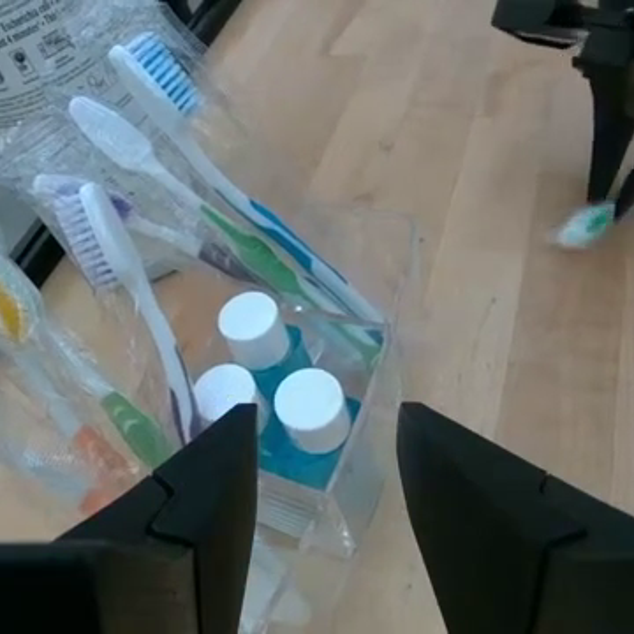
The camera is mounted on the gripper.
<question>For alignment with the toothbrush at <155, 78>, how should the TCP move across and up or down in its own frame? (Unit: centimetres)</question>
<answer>To center the toothbrush at <155, 78> on the tool axis, the gripper moves 4.6 centimetres to the left and 6.6 centimetres up.</answer>
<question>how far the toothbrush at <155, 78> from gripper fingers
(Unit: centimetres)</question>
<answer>12.3 centimetres from the fingertips.</answer>
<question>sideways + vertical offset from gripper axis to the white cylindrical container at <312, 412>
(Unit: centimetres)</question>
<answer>It's 0.2 centimetres to the right and 3.2 centimetres down.</answer>
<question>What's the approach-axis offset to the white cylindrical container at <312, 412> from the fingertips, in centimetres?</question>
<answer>About 6.2 centimetres.</answer>
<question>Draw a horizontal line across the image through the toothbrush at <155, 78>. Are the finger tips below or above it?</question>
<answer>The finger tips appear below the toothbrush at <155, 78> in the image.</answer>
